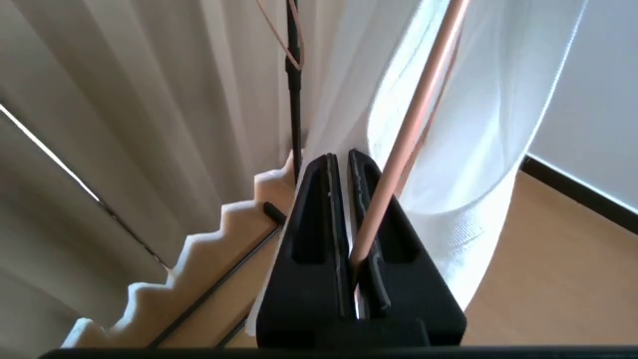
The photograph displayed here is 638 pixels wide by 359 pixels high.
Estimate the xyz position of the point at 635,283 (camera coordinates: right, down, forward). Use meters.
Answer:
(1.224, 0.405, 1.230)

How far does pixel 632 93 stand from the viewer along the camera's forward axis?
42.98 inches

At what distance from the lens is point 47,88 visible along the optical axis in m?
0.595

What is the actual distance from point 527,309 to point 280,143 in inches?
44.79

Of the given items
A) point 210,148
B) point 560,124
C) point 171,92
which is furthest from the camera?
point 560,124

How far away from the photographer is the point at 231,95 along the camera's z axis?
3.184ft

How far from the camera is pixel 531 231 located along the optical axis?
53.42 inches

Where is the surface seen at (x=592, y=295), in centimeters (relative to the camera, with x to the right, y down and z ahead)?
(104.0, 44.2, 120.2)

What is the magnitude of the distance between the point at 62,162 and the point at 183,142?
0.324 metres

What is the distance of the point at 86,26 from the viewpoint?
58.5cm

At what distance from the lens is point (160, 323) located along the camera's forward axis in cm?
113.1

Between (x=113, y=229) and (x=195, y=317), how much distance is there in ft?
1.521

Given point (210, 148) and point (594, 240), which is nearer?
point (210, 148)

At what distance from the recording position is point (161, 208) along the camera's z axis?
103.9 centimetres

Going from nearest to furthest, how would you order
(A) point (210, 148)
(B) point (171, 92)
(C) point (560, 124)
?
(B) point (171, 92) < (A) point (210, 148) < (C) point (560, 124)

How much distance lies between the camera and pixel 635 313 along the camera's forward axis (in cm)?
116.7

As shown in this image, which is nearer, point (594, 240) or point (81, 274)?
point (81, 274)

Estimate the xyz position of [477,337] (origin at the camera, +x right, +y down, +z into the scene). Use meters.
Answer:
(0.564, 0.554, 1.118)

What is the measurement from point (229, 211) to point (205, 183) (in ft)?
0.896

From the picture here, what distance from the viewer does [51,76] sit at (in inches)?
23.35

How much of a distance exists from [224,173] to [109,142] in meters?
0.463

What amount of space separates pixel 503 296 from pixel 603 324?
336 mm

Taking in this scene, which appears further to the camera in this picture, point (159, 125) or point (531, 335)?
point (531, 335)
